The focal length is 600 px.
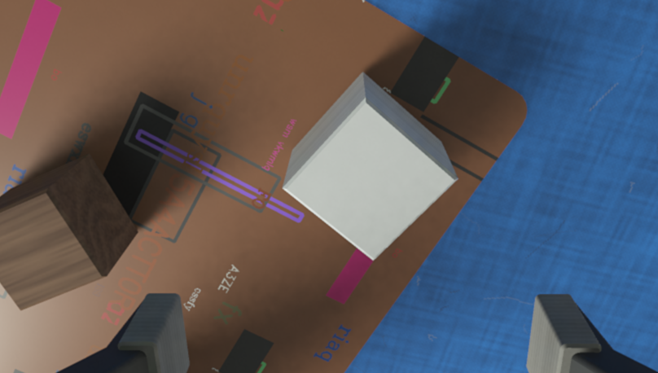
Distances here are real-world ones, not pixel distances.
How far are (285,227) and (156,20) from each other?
0.325 ft

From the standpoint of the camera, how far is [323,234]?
26.5cm

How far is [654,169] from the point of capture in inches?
9.81

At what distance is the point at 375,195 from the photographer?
21.0cm

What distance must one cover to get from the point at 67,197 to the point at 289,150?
8.7 centimetres

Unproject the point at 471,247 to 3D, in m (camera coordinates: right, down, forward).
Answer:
(0.063, 0.027, 0.265)

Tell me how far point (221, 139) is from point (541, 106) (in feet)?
0.43

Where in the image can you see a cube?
(368, 168)

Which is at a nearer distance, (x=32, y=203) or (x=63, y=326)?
(x=32, y=203)

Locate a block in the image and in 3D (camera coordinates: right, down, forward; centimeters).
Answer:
(57, 233), at (-10.0, 1.7, 22.3)

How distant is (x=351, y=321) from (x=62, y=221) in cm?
13.3

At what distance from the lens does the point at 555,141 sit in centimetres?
24.6

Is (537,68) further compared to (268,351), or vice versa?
(268,351)

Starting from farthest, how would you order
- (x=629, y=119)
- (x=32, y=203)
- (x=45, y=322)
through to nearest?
(x=45, y=322) > (x=629, y=119) > (x=32, y=203)

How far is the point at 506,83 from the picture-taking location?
0.24 metres

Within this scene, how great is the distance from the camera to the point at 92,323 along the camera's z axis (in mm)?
286

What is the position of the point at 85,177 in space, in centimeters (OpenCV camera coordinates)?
(-9.7, -0.4, 24.2)

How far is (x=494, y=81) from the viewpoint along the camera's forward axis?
0.24 m

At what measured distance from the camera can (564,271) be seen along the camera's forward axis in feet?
0.88
